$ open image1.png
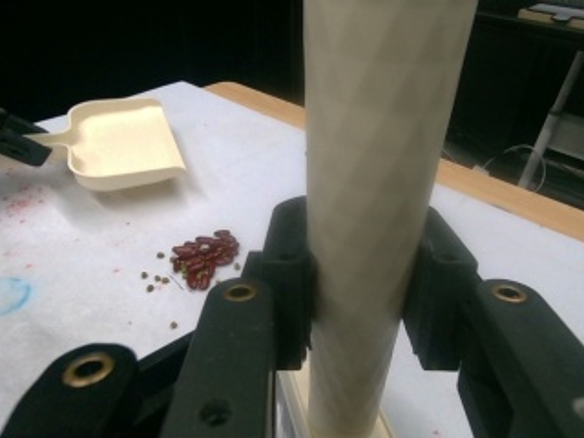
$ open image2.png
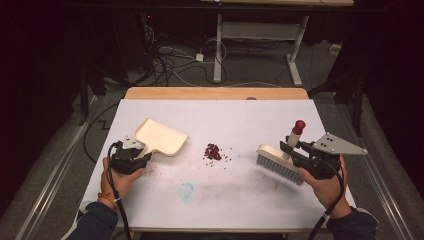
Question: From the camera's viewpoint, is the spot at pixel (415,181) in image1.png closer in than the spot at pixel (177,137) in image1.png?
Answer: yes

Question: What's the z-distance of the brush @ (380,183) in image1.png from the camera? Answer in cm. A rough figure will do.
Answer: The camera is 7 cm from the brush @ (380,183) in image1.png.

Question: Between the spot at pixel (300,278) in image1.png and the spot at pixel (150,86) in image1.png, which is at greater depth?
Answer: The spot at pixel (150,86) in image1.png is the farther one.

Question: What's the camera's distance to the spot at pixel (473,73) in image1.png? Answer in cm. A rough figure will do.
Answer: It's roughly 168 cm from the lens.

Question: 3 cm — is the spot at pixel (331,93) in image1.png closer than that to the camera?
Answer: no

